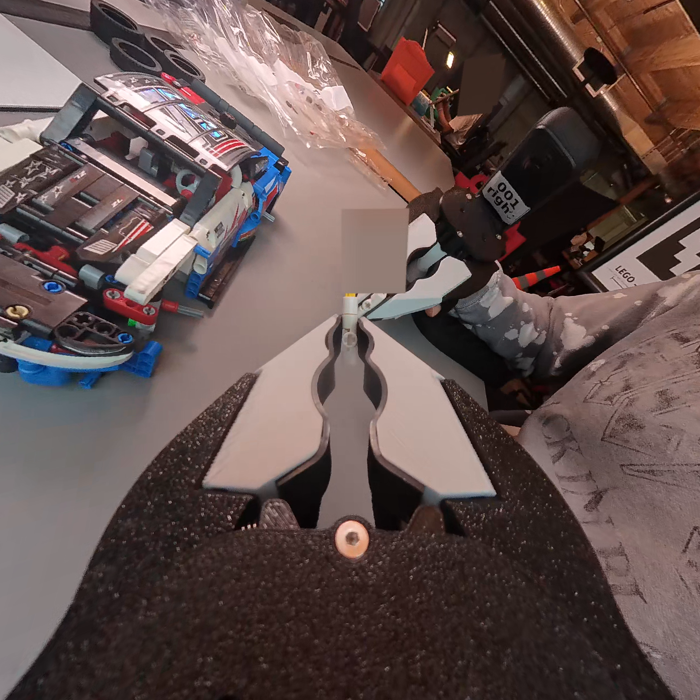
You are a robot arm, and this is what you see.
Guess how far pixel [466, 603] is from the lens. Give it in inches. 1.7 inches.
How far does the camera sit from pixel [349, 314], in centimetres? 13.8 centimetres.
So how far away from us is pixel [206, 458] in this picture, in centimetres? 7.0 centimetres.
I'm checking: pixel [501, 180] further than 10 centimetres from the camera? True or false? True.
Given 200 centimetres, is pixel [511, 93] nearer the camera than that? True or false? False.
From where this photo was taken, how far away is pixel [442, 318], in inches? 14.8 inches.
